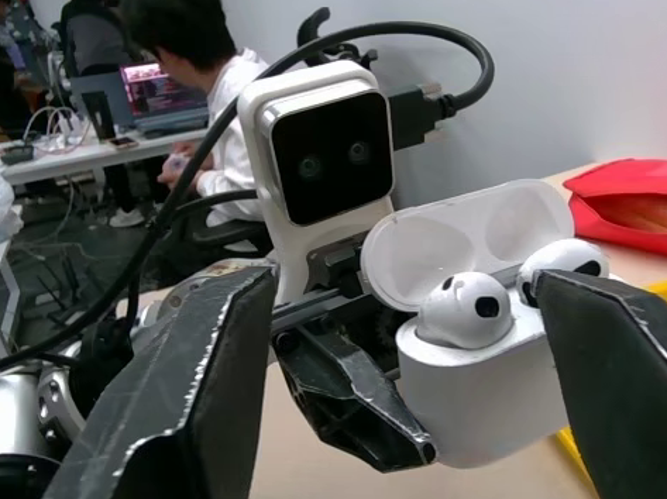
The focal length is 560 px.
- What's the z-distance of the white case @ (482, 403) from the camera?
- Roughly 118 millimetres from the viewpoint.
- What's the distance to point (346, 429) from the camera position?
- It's 136 millimetres away.
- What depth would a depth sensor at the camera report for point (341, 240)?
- Depth: 206 millimetres.
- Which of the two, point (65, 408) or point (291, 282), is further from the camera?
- Point (65, 408).
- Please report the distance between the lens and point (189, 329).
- Its depth is about 71 millimetres.
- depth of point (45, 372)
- Close to 305 millimetres.
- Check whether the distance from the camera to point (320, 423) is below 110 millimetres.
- No.
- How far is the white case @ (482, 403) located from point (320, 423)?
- 47 millimetres
